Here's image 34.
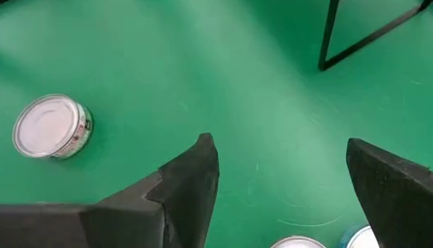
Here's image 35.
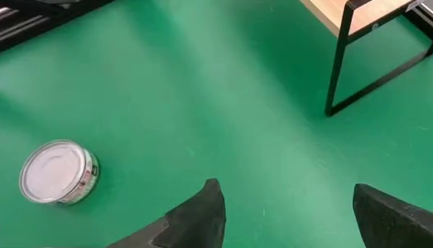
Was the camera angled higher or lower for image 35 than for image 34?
higher
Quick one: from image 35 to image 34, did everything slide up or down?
up
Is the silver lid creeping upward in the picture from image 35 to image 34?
yes
